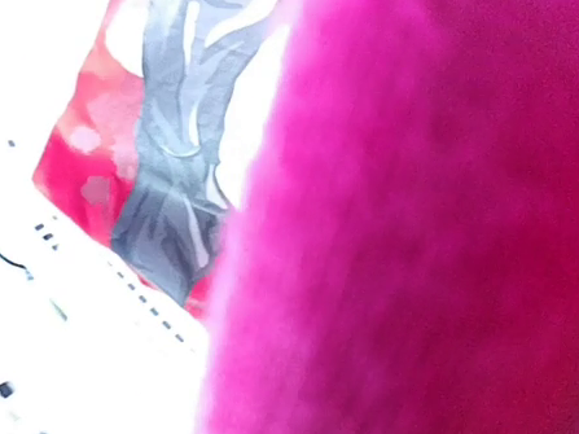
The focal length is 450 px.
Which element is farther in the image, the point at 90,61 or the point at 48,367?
the point at 48,367

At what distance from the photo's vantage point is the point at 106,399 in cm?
44.0

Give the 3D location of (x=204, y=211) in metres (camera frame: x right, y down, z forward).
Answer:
(-0.042, -0.003, 0.214)

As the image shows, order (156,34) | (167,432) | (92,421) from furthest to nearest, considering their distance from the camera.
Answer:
(92,421)
(167,432)
(156,34)

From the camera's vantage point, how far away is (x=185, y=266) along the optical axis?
21.1 cm

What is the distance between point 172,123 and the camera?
20.6cm

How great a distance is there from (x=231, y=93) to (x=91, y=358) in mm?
366

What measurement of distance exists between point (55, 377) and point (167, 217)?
433 mm

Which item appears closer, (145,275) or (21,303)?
(145,275)

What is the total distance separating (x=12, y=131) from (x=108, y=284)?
0.372 ft

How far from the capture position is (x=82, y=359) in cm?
44.4

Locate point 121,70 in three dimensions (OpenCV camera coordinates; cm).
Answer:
(-8.2, -7.4, 20.3)

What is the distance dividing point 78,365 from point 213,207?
0.36 meters

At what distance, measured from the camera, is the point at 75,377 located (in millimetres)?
468

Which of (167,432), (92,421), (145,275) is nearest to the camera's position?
(145,275)

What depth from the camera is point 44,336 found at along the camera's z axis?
0.48 meters

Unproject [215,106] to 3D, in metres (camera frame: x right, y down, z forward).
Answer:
(-0.033, -0.050, 0.196)

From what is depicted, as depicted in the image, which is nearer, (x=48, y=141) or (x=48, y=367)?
(x=48, y=141)

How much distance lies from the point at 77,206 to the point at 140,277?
61 mm

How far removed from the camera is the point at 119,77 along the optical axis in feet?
0.67

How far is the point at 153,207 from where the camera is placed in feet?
0.74

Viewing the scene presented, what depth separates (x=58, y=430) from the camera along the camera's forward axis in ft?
1.87
